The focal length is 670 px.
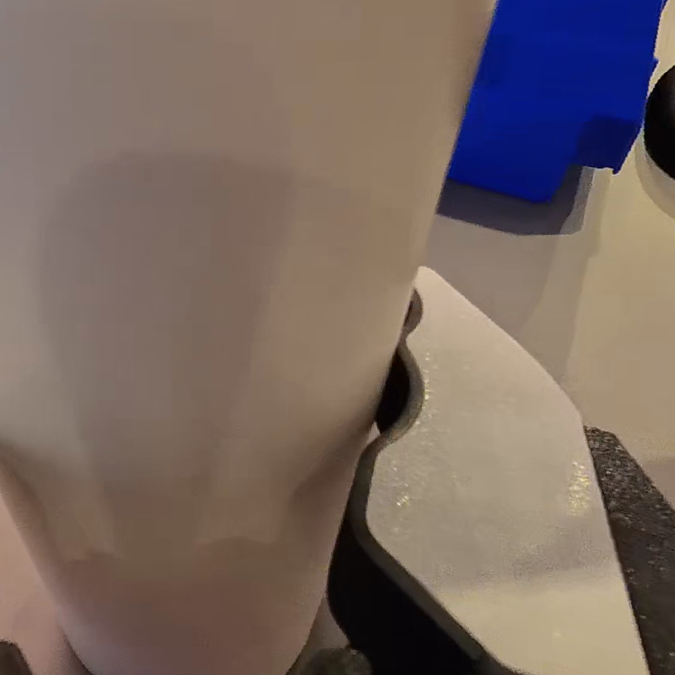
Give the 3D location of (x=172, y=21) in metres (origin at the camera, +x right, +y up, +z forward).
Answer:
(-0.012, 0.022, 0.043)

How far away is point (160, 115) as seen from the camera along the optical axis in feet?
0.156

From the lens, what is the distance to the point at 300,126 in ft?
0.174

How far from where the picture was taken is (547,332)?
0.275 metres

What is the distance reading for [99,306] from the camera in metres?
0.060

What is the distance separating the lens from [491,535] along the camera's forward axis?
0.263ft

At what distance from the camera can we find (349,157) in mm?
58

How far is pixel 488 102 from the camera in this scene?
0.296 m

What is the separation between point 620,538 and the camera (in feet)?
0.275

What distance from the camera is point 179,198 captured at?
0.053 m
